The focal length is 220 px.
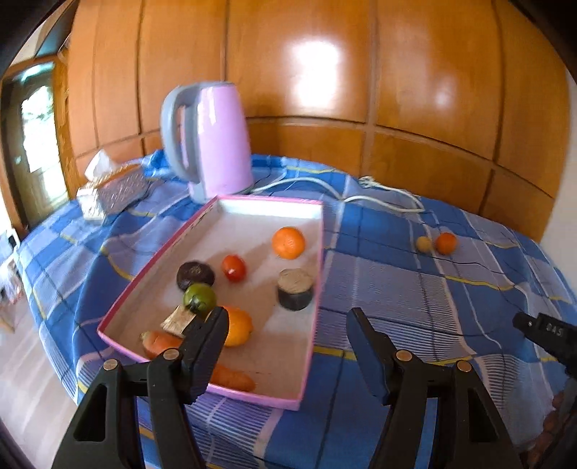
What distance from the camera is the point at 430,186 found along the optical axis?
1.590 ft

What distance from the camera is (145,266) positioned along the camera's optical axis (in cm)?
21.3

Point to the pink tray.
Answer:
(319, 252)

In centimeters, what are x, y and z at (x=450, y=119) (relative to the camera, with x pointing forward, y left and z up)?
(36.6, -41.2, 32.9)

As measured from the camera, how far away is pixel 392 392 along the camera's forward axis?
58mm

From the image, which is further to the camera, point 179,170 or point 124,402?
point 179,170

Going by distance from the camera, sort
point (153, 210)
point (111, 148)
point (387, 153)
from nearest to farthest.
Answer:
point (153, 210) → point (387, 153) → point (111, 148)

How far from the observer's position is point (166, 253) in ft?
0.82

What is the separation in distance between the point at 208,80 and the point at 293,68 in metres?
0.25

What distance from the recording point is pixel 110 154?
693mm

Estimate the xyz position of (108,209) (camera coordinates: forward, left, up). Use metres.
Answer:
(0.373, 0.400, 0.093)

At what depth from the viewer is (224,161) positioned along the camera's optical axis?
0.38m

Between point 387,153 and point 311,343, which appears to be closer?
point 311,343

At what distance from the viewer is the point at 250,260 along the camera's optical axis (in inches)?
10.69

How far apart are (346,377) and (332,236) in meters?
0.22

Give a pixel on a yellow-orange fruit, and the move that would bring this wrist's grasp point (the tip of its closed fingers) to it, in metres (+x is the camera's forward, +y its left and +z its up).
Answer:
(237,326), offset (0.034, 0.038, -0.025)

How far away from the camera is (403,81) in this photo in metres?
0.36

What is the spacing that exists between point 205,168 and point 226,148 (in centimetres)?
5.5

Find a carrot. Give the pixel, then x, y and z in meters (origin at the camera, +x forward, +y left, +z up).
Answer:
[230,377], at (0.132, 0.038, -0.087)

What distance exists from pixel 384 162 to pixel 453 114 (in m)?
0.25

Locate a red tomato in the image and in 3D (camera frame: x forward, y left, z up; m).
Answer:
(233,268), at (0.229, 0.055, -0.018)
